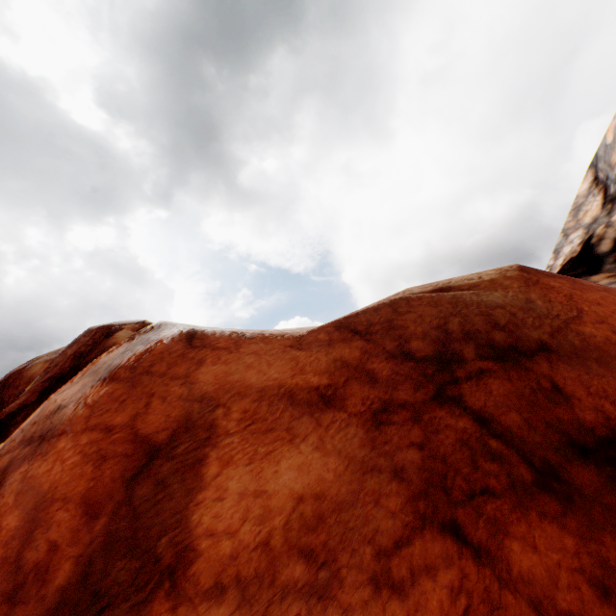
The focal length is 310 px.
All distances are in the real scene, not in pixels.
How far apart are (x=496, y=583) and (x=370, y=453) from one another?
121 centimetres

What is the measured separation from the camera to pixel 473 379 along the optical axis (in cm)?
298

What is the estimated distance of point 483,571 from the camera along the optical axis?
5.89ft

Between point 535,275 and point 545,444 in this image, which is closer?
point 545,444

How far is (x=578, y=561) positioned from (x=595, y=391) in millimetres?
1409

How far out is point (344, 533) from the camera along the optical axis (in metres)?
2.19

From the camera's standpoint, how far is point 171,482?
2.21 meters

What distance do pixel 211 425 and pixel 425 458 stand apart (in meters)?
1.84

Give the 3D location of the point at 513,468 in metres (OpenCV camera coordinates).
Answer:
(1.50, 1.17, 2.25)

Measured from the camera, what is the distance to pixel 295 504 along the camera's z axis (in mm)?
2301

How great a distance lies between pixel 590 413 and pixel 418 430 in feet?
4.34

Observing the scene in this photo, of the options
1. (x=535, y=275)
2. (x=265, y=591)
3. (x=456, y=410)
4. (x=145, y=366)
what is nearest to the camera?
(x=265, y=591)

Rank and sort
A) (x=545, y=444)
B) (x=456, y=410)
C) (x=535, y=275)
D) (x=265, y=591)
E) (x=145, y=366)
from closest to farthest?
1. (x=265, y=591)
2. (x=545, y=444)
3. (x=456, y=410)
4. (x=145, y=366)
5. (x=535, y=275)

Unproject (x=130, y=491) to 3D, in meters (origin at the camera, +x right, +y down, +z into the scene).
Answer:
(-1.22, 1.26, 2.11)

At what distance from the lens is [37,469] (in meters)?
2.50

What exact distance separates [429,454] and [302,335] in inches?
78.9

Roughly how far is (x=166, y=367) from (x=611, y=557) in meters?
3.72

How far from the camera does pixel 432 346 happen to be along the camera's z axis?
3.46m

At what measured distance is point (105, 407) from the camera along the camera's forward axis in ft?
9.47

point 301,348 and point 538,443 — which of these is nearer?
point 538,443

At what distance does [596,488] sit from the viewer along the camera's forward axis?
205cm

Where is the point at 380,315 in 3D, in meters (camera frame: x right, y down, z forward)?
(0.92, 0.09, 3.91)

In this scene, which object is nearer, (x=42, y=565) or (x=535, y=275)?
(x=42, y=565)
